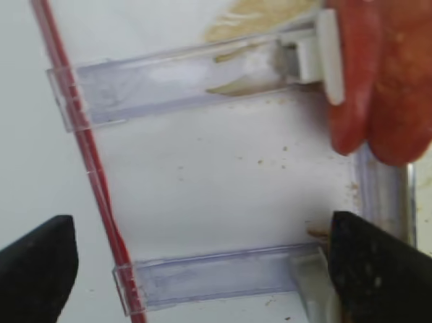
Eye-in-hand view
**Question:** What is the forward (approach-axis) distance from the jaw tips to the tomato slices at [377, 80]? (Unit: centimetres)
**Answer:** Approx. 6.3 centimetres.

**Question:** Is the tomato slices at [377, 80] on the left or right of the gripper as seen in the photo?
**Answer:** right

